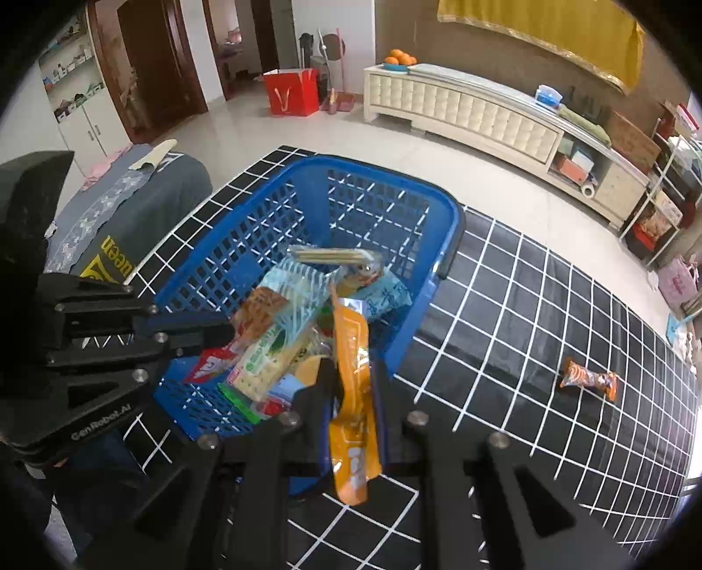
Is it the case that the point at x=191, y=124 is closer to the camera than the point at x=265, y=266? no
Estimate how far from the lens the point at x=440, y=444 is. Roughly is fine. 6 cm
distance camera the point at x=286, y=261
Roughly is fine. 28 cm
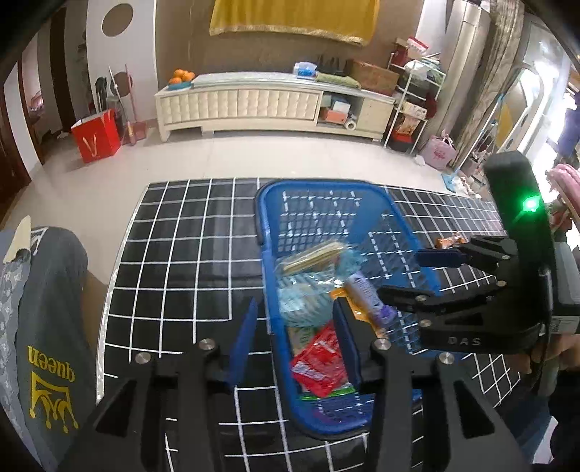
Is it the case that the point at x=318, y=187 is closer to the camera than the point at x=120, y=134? yes
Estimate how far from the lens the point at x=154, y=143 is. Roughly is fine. 129 cm
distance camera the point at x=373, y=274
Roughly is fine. 31 cm
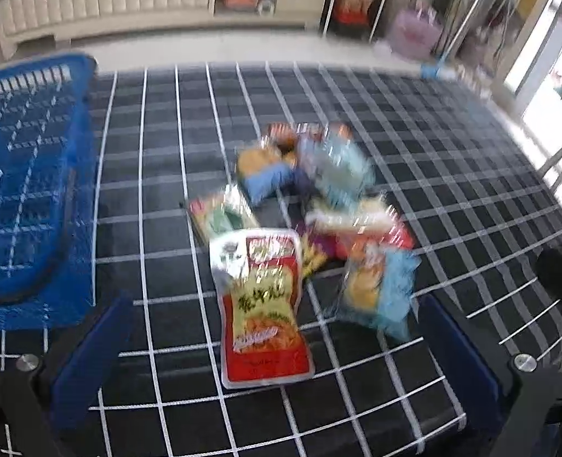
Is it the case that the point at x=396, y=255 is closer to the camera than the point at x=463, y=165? yes
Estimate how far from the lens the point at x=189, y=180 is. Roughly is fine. 36 cm
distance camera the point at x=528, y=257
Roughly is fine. 38 cm
